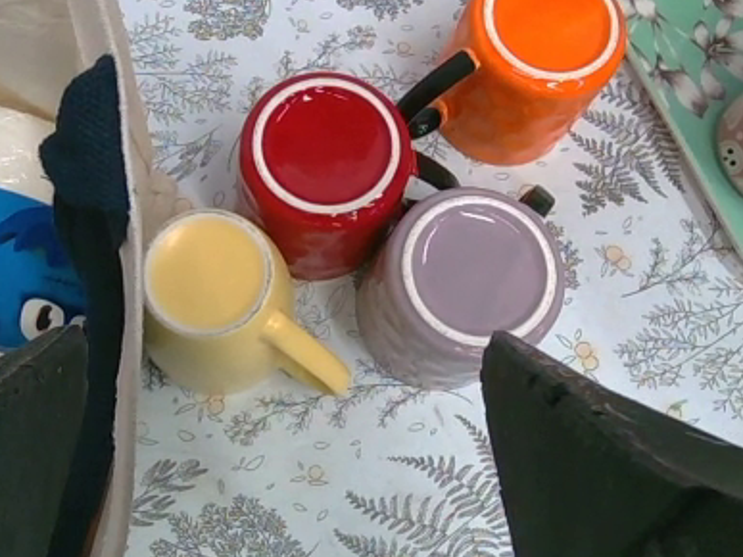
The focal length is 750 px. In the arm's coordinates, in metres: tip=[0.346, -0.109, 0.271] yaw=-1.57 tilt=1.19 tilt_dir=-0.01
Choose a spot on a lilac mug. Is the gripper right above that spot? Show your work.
Lilac mug: pixel (467, 267)
Going straight down, the gripper lands at: (266, 446)
Gap right in the image: about 0.088 m
Gap up in the image: about 0.073 m
Image right, in the arm's axes = (cos(yaw), sin(yaw)) = (cos(-1.57), sin(-1.57)) = (0.001, -1.000)
Image up, in the arm's axes = (-sin(yaw), cos(yaw)) = (1.000, 0.001)
Move = gap right * image right + gap up * image up = 0.088 * (0.001, -1.000) + 0.073 * (1.000, 0.001) = (0.073, -0.088) m
New position = tip + move = (0.346, -0.109) + (0.073, -0.088) = (0.419, -0.197) m
Distance to move = sqrt(0.073^2 + (-0.088)^2) = 0.114 m
Lined up (within 0.02 m)? 0.114 >= 0.02, so no
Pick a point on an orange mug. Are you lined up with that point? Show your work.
Orange mug: pixel (540, 43)
Going straight down, the gripper lands at: (266, 446)
Gap right in the image: about 0.131 m
Gap up in the image: about 0.191 m
Image right, in the arm's axes = (cos(yaw), sin(yaw)) = (cos(-1.57), sin(-1.57)) = (0.001, -1.000)
Image up, in the arm's axes = (-sin(yaw), cos(yaw)) = (1.000, 0.001)
Move = gap right * image right + gap up * image up = 0.131 * (0.001, -1.000) + 0.191 * (1.000, 0.001) = (0.191, -0.131) m
New position = tip + move = (0.346, -0.109) + (0.191, -0.131) = (0.537, -0.240) m
Distance to move = sqrt(0.191^2 + (-0.131)^2) = 0.232 m
Lined up (within 0.02 m)? 0.232 >= 0.02, so no
